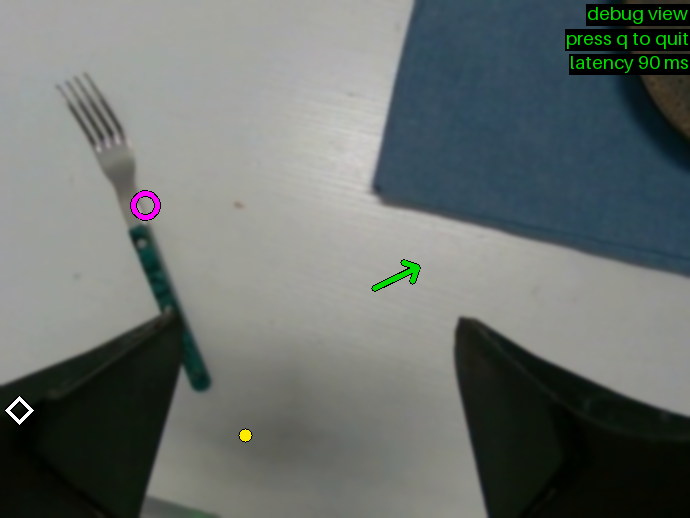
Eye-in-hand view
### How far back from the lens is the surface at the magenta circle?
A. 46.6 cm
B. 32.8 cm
B.

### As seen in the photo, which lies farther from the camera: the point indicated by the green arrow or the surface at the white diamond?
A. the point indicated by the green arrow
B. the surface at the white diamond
A.

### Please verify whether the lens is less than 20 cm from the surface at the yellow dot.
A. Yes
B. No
B.

